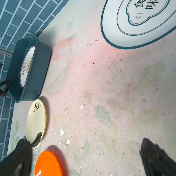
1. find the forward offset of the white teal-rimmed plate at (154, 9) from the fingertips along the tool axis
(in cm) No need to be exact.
Estimated 18 centimeters.
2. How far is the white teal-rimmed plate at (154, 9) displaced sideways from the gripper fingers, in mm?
From here, 134 millimeters to the right.
